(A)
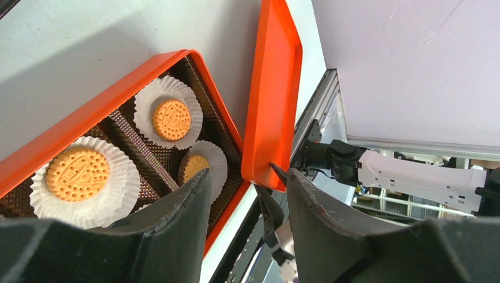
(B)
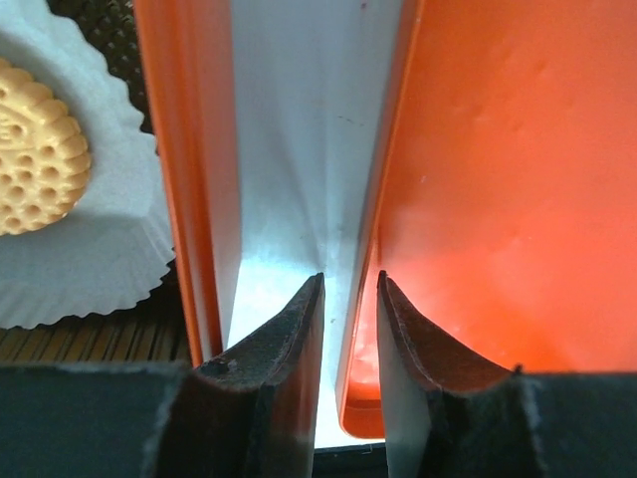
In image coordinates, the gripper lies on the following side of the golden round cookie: right.
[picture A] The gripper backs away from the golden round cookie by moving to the right.
